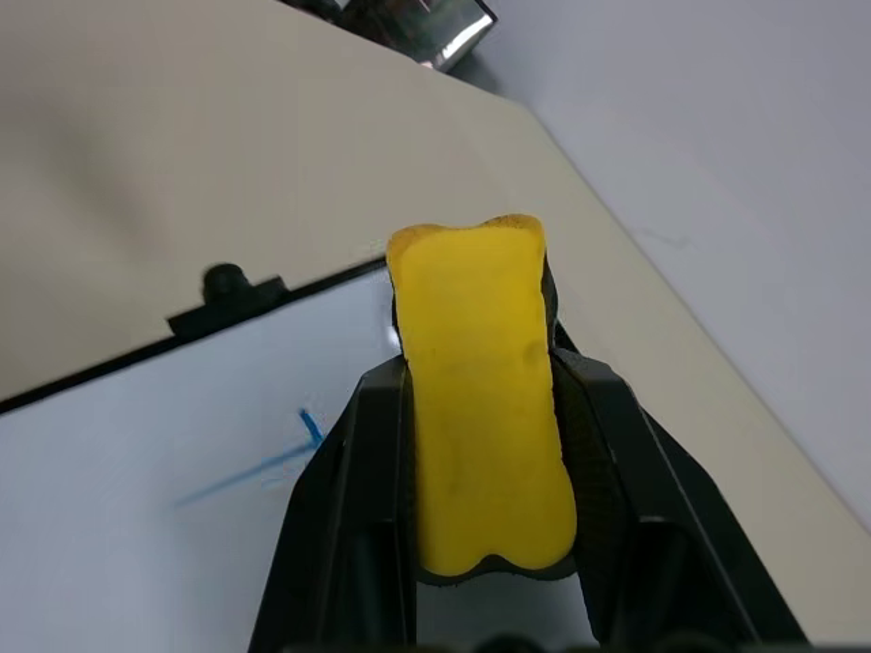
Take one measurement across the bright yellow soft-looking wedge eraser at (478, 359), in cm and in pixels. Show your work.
Actual size ~ 5.4 cm
Edge pixels: (464, 228), (499, 556)
Size in pixels = sqrt((499 - 464)**2 + (556 - 228)**2) = 330 px
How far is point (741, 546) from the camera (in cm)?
6.0
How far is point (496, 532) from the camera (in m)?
0.078
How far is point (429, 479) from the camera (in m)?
0.081
